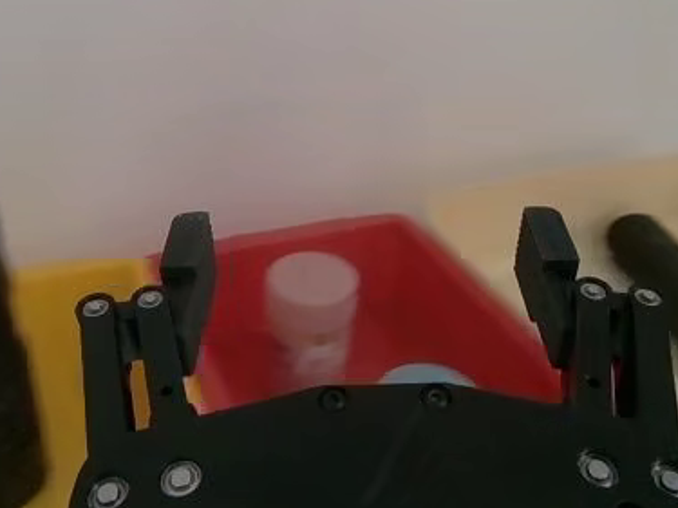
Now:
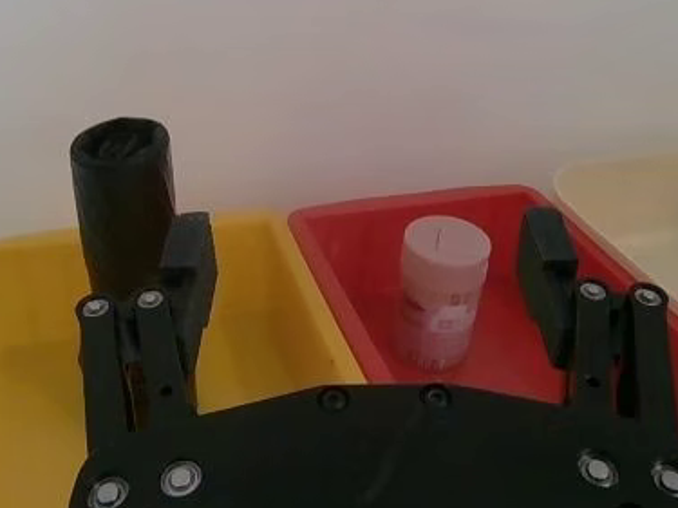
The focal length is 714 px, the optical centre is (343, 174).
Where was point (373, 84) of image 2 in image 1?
[237, 118]
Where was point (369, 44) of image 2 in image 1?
[230, 78]
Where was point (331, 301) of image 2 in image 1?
hidden
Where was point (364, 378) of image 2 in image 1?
hidden
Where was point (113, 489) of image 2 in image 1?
on the gripper
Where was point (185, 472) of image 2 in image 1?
on the gripper
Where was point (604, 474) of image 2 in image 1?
on the gripper
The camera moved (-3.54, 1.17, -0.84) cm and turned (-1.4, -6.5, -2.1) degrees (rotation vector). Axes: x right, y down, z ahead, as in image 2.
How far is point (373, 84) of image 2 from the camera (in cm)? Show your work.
Same point in image 1: (237, 118)
Lens distortion: small
Corrected for the turn = (237, 118) rotated by (1.4, 6.5, 2.1) degrees = (321, 99)
Shift in x = 321 - 373 = -52 px
Pixels from centre = 321 - 343 = -22 px
Depth = (focal length * move right - pixels from centre * move ahead) / shift = (714 * (-3.54) - (-22) * (-0.84)) / (-52) = (-2527.56 - 18.48) / (-52) = -2546.04 / (-52) = 49.0 cm
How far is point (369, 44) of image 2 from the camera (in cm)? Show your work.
Same point in image 1: (230, 78)
Lens distortion: small
Corrected for the turn = (230, 78) rotated by (1.4, 6.5, 2.1) degrees = (316, 59)
Shift in x = 316 - 369 = -53 px
Pixels from centre = 316 - 343 = -27 px
Depth = (focal length * move right - pixels from centre * move ahead) / shift = (714 * (-3.54) - (-27) * (-0.84)) / (-53) = (-2527.56 - 22.68) / (-53) = -2550.24 / (-53) = 48.1 cm
